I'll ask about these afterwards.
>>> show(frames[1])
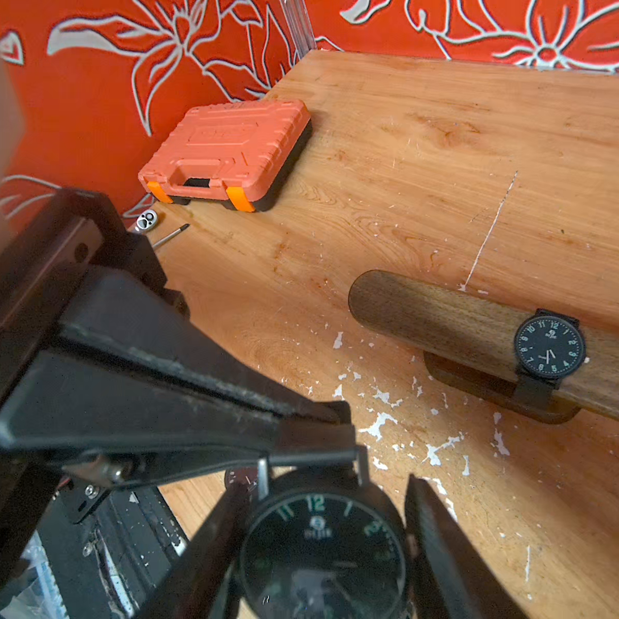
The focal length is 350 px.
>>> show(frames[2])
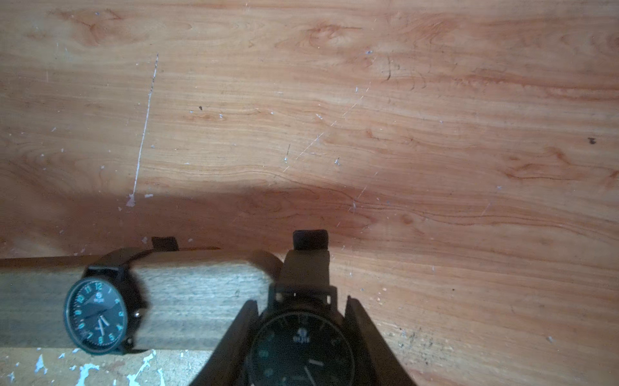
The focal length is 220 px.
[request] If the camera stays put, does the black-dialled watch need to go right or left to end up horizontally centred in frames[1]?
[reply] left
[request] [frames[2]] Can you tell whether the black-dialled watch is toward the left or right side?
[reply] left
